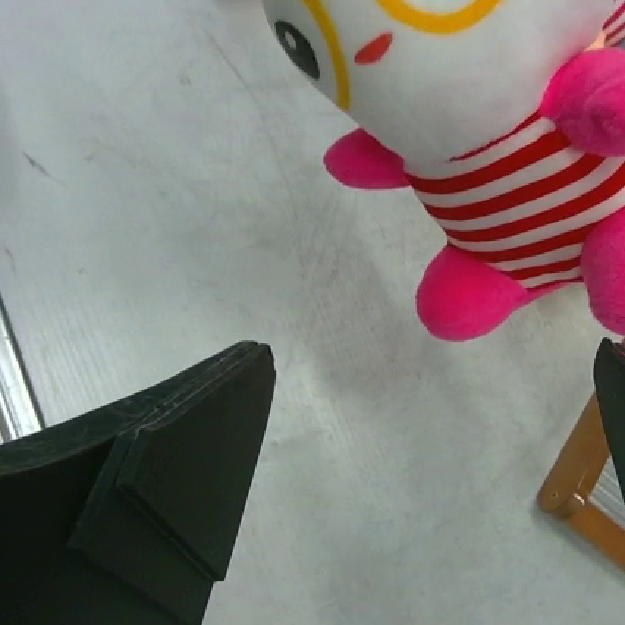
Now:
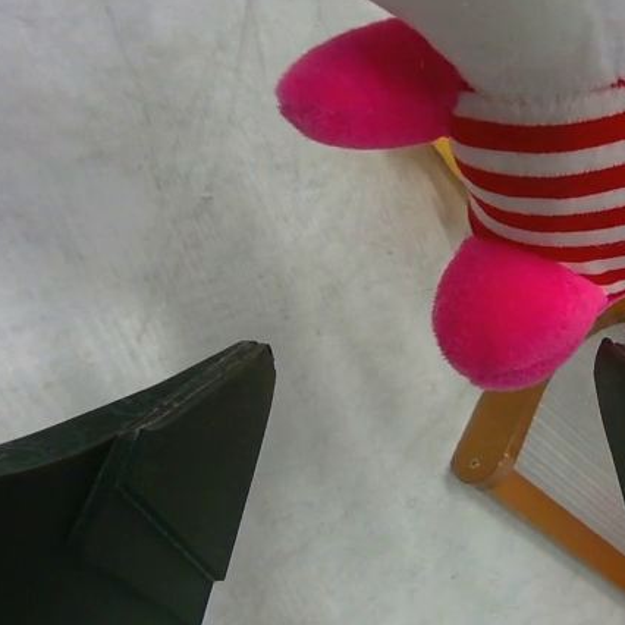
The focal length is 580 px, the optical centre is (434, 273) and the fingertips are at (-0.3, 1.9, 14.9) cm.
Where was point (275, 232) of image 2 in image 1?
[385, 295]
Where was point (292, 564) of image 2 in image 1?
[391, 562]
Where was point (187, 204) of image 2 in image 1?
[320, 275]
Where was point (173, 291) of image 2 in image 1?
[309, 337]
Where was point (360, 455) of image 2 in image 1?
[452, 479]
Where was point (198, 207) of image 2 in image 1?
[329, 277]
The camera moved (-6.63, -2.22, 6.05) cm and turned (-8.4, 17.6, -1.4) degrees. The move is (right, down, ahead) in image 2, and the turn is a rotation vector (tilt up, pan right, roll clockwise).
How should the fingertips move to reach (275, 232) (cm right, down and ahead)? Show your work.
Same point in image 1: (385, 295)
Lens distortion: small
Corrected for the turn = (385, 295) rotated by (8.4, -17.6, 1.4) degrees = (194, 204)
Shift in x = 194 - 275 = -81 px
Pixels from centre = 194 - 434 = -240 px
Depth = (focal length * move right - pixels from centre * move ahead) / shift = (580 * (-6.63) - (-240) * 6.05) / (-81) = (-3845.4 - (-1452)) / (-81) = -2393.4 / (-81) = 29.5 cm
Right of the camera = (x - centre x) * depth / focal length = (275 - 434) * 29.5 / 580 = -8.1 cm
Down from the camera = (y - centre y) * depth / focal length = (232 - 273) * 29.5 / 580 = -2.1 cm
Offset = (right, down, depth) - fingertips = (-8.1, -2.1, 29.5) - (-0.3, 1.9, 14.9) = (-7.8, -4.0, 14.6) cm
Would the fingertips close on that exact spot? no
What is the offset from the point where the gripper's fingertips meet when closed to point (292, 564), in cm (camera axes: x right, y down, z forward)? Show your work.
Same point in image 1: (391, 562)
Lens distortion: small
Corrected for the turn = (391, 562) rotated by (8.4, -17.6, 1.4) degrees = (204, 475)
Shift in y = 475 - 564 = -89 px
Pixels from centre = 475 - 273 = 202 px
Depth = (focal length * move down - pixels from centre * move ahead) / shift = (580 * (-2.22) - 202 * 6.05) / (-89) = (-1287.6 - 1222.1) / (-89) = -2509.7 / (-89) = 28.2 cm
Right of the camera ≈ -7.0 cm
Down from the camera ≈ 14.3 cm
Offset = (right, down, depth) - fingertips = (-7.0, 14.3, 28.2) - (-0.3, 1.9, 14.9) = (-6.7, 12.4, 13.3) cm
Would the fingertips close on that exact spot? no
